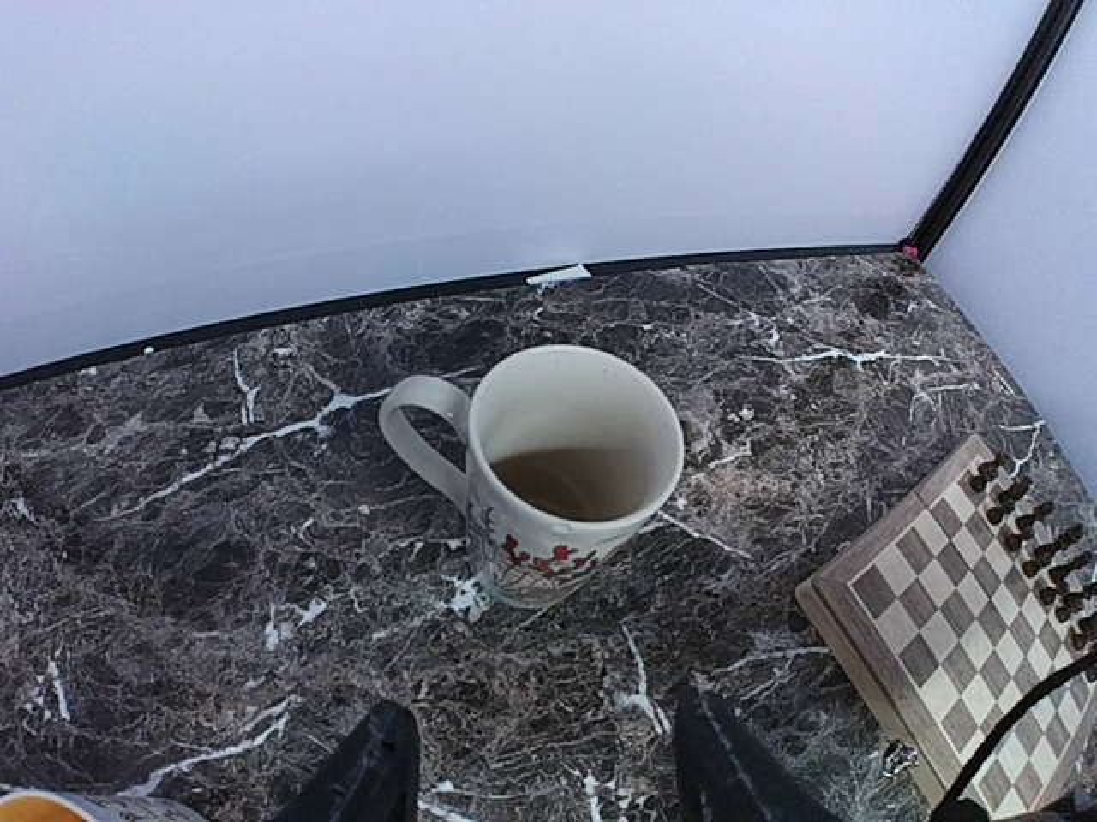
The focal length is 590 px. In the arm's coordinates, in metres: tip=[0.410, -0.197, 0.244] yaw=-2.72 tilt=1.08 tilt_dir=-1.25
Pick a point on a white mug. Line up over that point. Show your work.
White mug: pixel (569, 435)
Where the gripper would land: (468, 774)
Error right in the picture ≈ 0.040 m
Error up in the picture ≈ 0.163 m
Picture right, in the arm's axes = (cos(yaw), sin(yaw)) = (cos(-2.72), sin(-2.72)) = (-0.912, -0.409)
Picture up, in the arm's axes = (-sin(yaw), cos(yaw)) = (0.409, -0.912)
Move = error right · picture right + error up · picture up = 0.040 · (-0.912, -0.409) + 0.163 · (0.409, -0.912) = (0.030, -0.165) m
New position = tip + move = (0.410, -0.197) + (0.030, -0.165) = (0.440, -0.362) m
Distance to move = √(0.030² + (-0.165)²) = 0.168 m
Lined up before moving (within 0.02 m)? 0.168 ≥ 0.02, so no
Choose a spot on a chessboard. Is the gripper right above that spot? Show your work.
Chessboard: pixel (931, 612)
Where the gripper would land: (468, 774)
Error right in the picture ≈ 0.321 m
Error up in the picture ≈ 0.078 m
Picture right, in the arm's axes = (cos(yaw), sin(yaw)) = (cos(-2.72), sin(-2.72)) = (-0.912, -0.409)
Picture up, in the arm's axes = (-sin(yaw), cos(yaw)) = (0.409, -0.912)
Move = error right · picture right + error up · picture up = 0.321 · (-0.912, -0.409) + 0.078 · (0.409, -0.912) = (-0.261, -0.202) m
New position = tip + move = (0.410, -0.197) + (-0.261, -0.202) = (0.149, -0.399) m
Distance to move = √((-0.261)² + (-0.202)²) = 0.330 m
Lined up (within 0.02 m)? 0.330 ≥ 0.02, so no
